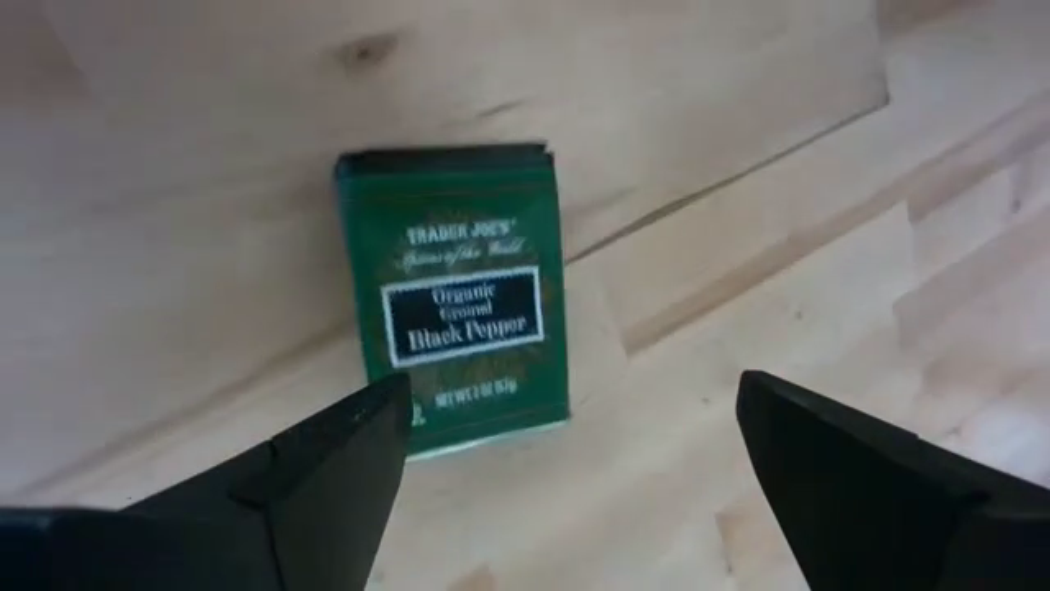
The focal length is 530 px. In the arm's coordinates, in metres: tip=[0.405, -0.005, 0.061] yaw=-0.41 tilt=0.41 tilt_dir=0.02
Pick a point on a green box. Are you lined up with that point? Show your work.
Green box: at (450, 207)
Spot straight below the gripper: (511, 343)
Error right in the picture ~ -0.016 m
Error up in the picture ~ 0.038 m
Picture right, in the arm's axes = (cos(yaw), sin(yaw)) = (cos(-0.41), sin(-0.41)) = (0.917, -0.399)
Picture up, in the arm's axes = (-sin(yaw), cos(yaw)) = (0.399, 0.917)
Move = error right * picture right + error up * picture up = -0.016 * (0.917, -0.399) + 0.038 * (0.399, 0.917) = (0.000, 0.041) m
Target = tip + move = (0.405, -0.005) + (0.000, 0.041) = (0.405, 0.036) m
Distance to move = sqrt(0.000**2 + 0.041**2) = 0.041 m
Lined up (within 0.02 m)? 0.041 >= 0.02, so no
